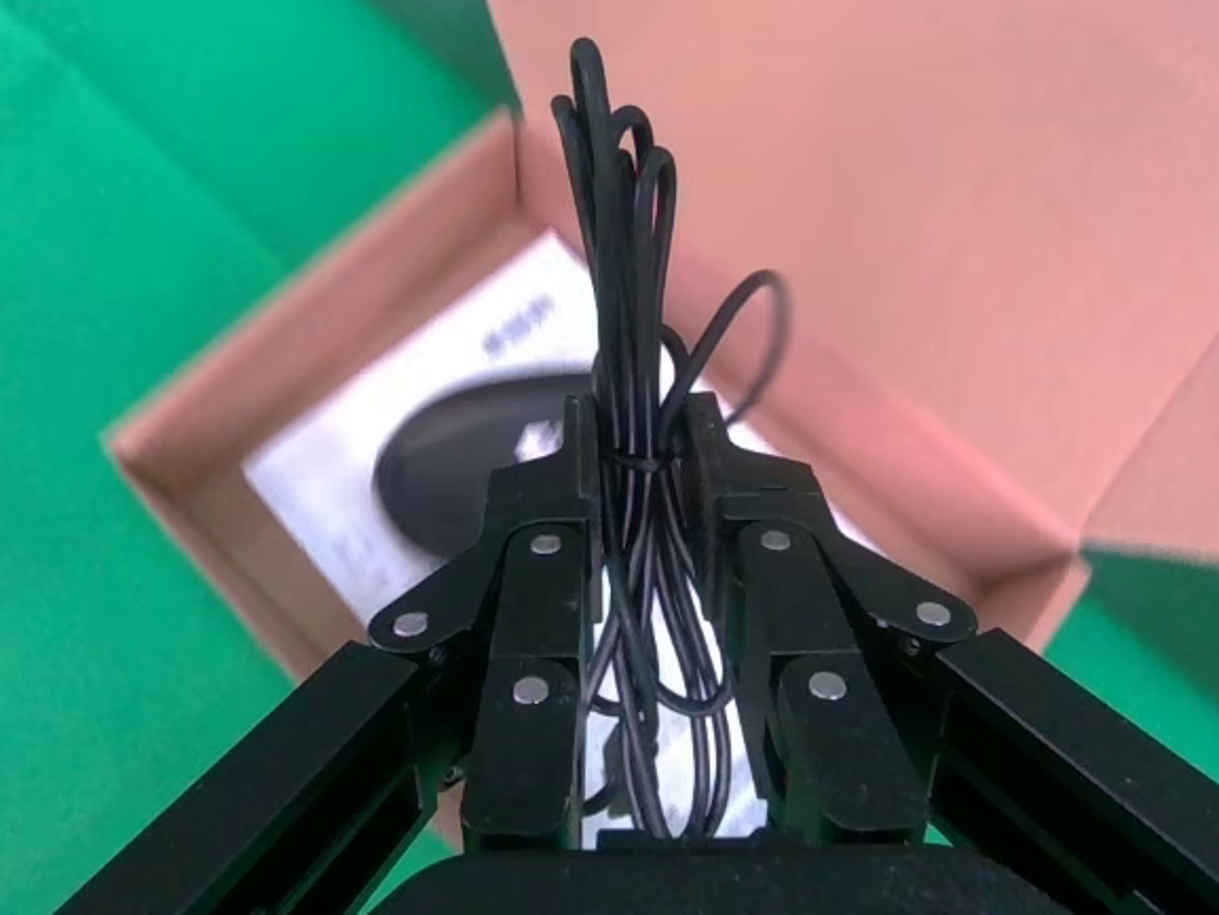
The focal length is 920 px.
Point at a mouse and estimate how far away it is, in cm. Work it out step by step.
Location: (457, 440)
Endpoints: (398, 527), (532, 375)
Apparent size = √((532 − 398)² + (527 − 375)²) = 203 px
Actual size ≈ 7.2 cm
Depth = focal length × actual size / apparent size = 920 × 7.2 / 203 = 32.6 cm
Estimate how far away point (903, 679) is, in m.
0.099
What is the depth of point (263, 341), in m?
0.304
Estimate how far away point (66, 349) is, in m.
0.350
